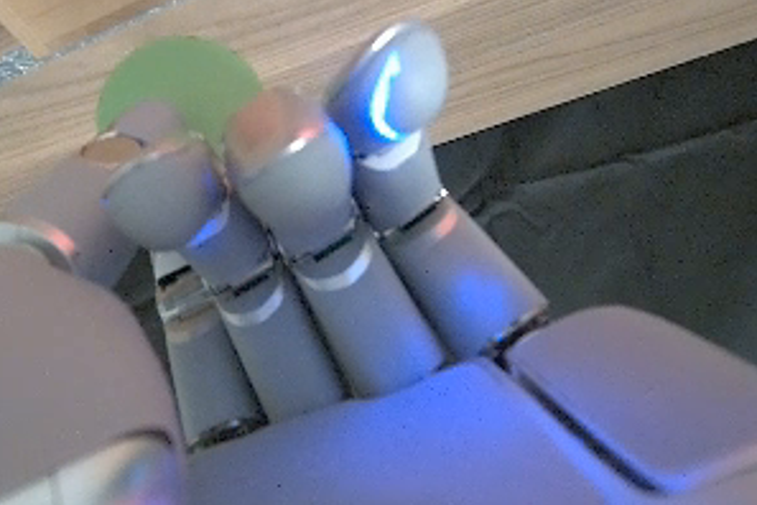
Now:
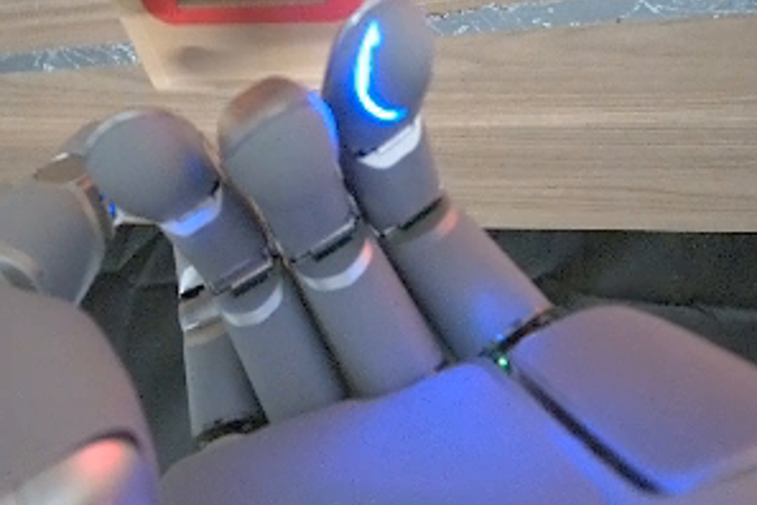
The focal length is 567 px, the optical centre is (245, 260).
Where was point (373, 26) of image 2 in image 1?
moved
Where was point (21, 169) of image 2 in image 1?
out of view
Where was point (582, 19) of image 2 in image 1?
out of view
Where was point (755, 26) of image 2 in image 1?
out of view
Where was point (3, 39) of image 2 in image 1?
out of view
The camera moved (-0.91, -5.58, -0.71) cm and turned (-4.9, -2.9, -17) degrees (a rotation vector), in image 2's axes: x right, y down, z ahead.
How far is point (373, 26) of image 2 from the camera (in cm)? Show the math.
Same point in image 1: it moved, so can't triangulate
Depth ≈ 7.9 cm
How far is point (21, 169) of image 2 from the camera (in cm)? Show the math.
Same point in image 1: out of view, so can't triangulate
Depth ≈ 50.4 cm
